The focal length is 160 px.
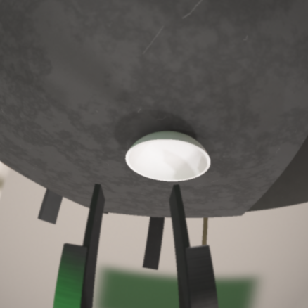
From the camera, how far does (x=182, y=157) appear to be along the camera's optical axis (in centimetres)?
19.9

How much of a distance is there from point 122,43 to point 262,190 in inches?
14.51

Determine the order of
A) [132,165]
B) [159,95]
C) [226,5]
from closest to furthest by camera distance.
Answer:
1. [226,5]
2. [159,95]
3. [132,165]

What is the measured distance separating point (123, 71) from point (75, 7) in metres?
0.062

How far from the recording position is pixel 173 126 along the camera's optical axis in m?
0.159

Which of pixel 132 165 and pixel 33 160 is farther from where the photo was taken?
pixel 33 160

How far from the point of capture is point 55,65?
0.100 m

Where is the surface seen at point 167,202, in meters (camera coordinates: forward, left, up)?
(0.423, -0.039, -0.135)

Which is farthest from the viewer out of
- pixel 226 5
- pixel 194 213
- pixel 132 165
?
pixel 194 213

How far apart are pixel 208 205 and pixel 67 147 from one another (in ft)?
1.267

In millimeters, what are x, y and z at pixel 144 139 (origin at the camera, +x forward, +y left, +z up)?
(144, 9, 13)

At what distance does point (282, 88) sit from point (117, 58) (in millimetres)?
137

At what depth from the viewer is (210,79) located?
107mm

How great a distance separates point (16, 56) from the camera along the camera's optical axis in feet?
0.272

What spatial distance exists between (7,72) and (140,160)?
0.617ft

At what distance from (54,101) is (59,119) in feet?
0.104

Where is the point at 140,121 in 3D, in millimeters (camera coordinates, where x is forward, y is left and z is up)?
(157, 13, 33)

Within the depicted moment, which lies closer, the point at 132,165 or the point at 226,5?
the point at 226,5

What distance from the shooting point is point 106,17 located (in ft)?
0.231

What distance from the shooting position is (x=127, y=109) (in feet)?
0.471

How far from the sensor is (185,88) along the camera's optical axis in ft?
0.388

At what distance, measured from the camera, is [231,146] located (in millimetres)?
175

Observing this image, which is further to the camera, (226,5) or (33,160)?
(33,160)
